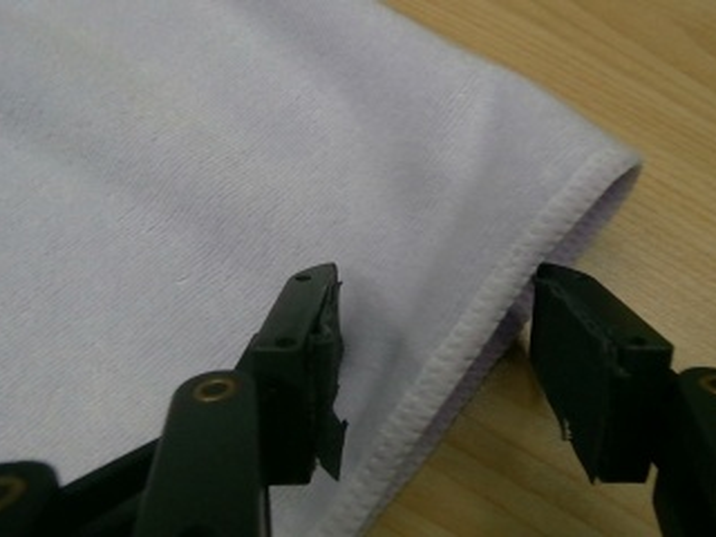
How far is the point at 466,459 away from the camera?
11.4 cm

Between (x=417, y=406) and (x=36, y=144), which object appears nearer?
(x=417, y=406)

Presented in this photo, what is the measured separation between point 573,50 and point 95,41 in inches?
5.85

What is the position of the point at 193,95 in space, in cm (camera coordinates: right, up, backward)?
(-4.9, 5.2, -14.8)

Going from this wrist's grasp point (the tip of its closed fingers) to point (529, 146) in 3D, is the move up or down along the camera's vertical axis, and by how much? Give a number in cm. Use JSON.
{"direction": "up", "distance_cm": 3.1}

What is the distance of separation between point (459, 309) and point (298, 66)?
0.10 metres

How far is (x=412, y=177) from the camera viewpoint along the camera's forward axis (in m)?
0.12

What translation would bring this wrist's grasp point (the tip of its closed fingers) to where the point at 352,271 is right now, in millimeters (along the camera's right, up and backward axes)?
(-19, 6, -1)

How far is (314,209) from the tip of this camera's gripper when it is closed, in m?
0.04

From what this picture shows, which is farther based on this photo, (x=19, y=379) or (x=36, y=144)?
(x=36, y=144)

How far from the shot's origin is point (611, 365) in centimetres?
6.5

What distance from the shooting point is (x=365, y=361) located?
101 mm

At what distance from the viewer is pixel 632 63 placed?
0.469 ft

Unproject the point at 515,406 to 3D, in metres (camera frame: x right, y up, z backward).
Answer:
(0.039, -0.034, -0.117)

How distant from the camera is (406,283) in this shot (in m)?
0.10

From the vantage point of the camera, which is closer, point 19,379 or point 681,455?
point 681,455

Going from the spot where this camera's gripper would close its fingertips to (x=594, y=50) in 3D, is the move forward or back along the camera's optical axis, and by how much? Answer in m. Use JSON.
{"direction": "forward", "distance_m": 0.034}

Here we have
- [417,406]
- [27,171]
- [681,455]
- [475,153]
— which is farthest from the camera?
[27,171]

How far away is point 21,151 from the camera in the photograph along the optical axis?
147mm

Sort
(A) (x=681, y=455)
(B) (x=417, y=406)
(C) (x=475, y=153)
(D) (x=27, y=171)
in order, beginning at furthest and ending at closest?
(D) (x=27, y=171) → (C) (x=475, y=153) → (B) (x=417, y=406) → (A) (x=681, y=455)

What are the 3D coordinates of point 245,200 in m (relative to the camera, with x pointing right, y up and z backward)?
(-0.027, 0.017, -0.121)

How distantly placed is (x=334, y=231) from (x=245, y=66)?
0.07m

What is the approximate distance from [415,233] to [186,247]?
0.177 feet

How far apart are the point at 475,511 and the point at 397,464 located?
0.133ft

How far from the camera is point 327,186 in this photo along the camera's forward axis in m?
0.12

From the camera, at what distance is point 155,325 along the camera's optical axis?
11.1 cm

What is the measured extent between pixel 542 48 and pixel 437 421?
0.12 meters
